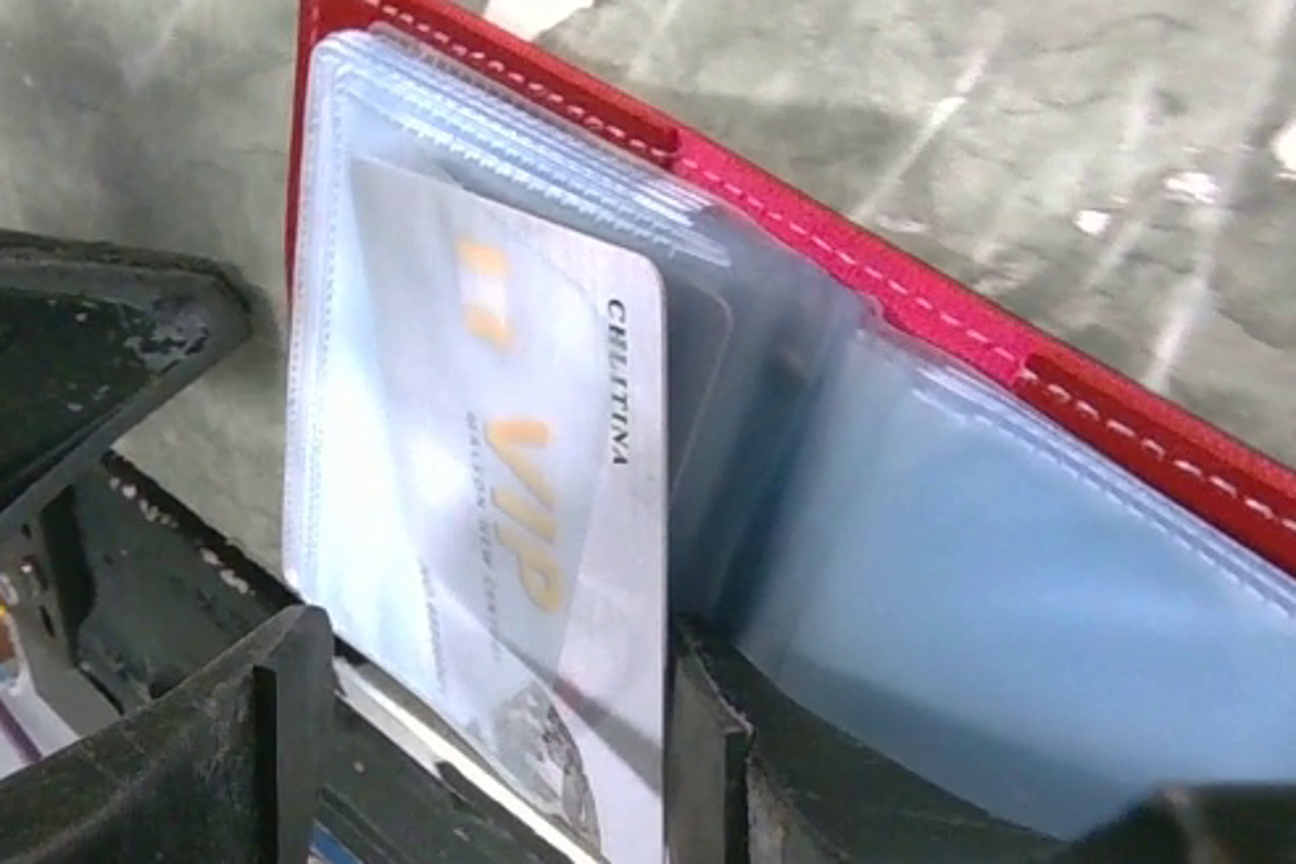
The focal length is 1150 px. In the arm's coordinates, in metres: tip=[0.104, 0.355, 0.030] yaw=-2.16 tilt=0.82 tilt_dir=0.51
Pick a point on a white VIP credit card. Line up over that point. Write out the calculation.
White VIP credit card: at (472, 530)
Spot straight below the gripper: (497, 640)
Gap right in the picture ≈ -0.004 m
Gap up in the picture ≈ 0.015 m
Picture right, in the arm's axes = (cos(yaw), sin(yaw)) = (cos(-2.16), sin(-2.16)) = (-0.556, -0.831)
Picture up, in the arm's axes = (-sin(yaw), cos(yaw)) = (0.831, -0.556)
Move = gap right · picture right + gap up · picture up = -0.004 · (-0.556, -0.831) + 0.015 · (0.831, -0.556) = (0.015, -0.005) m
Goal = tip + move = (0.104, 0.355) + (0.015, -0.005) = (0.119, 0.350) m
Distance to move = √(0.015² + (-0.005)²) = 0.016 m
Lined up before moving (within 0.02 m)? 0.016 < 0.02, so yes
